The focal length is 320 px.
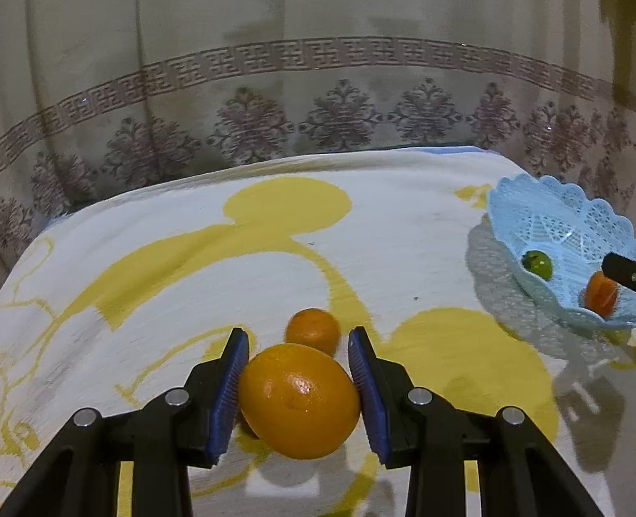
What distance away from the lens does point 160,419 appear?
61 mm

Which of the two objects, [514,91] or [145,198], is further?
[514,91]

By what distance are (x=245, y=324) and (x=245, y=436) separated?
0.095 metres

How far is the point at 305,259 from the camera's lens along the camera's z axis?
303 millimetres

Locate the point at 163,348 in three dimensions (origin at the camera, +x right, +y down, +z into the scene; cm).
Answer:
(-12.4, 7.3, 22.9)

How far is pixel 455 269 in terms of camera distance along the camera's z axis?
0.280 meters

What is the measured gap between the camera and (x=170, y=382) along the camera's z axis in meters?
0.207

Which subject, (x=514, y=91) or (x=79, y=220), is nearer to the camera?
(x=79, y=220)

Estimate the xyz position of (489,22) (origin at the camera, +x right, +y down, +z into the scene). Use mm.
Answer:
(313, -414, 386)

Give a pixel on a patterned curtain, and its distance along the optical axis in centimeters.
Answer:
(302, 68), 41.5 centimeters

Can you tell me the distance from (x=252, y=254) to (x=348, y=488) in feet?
0.742

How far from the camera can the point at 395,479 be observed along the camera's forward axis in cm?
15.6

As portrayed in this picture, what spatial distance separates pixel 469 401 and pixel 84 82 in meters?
0.607

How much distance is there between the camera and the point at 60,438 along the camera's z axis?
0.152 feet

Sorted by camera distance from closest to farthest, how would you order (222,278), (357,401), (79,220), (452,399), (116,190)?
(357,401)
(452,399)
(222,278)
(79,220)
(116,190)

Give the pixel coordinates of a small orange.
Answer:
(312, 330)

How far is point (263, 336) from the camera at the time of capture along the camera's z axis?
241mm

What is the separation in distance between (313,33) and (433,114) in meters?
0.258

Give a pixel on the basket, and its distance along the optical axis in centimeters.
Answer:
[561,224], 29.5 centimeters

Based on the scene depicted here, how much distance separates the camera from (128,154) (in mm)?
438
